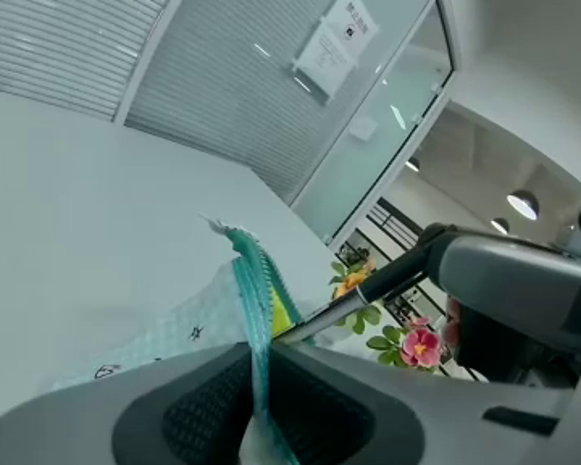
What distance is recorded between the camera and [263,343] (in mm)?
107

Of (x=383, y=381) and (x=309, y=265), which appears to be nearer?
(x=383, y=381)

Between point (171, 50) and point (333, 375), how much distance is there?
925 millimetres

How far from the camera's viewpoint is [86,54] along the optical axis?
0.45 m

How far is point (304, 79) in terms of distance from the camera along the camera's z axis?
101.1 centimetres

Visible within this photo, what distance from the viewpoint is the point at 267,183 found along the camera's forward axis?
1321mm

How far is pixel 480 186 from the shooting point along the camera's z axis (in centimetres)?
350.3

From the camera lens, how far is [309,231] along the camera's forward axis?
2.796 ft

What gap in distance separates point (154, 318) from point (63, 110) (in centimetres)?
71.5

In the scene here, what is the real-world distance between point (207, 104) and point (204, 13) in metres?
0.32

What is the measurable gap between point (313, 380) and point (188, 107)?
3.124ft

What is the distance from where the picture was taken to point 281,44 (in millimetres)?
829

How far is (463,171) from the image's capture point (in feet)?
11.89

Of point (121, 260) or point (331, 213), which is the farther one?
point (331, 213)

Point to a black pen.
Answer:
(365,294)

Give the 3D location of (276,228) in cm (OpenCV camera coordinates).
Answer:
(-3.9, -1.2, 70.4)

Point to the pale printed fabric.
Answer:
[257, 360]

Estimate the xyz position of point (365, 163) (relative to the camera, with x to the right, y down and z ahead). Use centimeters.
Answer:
(70.2, -63.0, 219.2)

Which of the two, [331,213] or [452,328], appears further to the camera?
[331,213]
